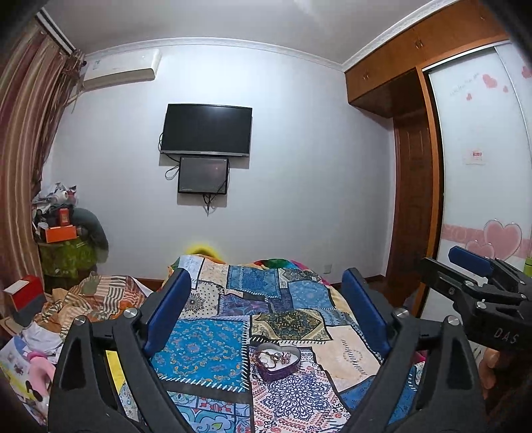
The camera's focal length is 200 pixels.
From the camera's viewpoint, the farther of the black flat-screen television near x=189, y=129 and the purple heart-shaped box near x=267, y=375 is the black flat-screen television.
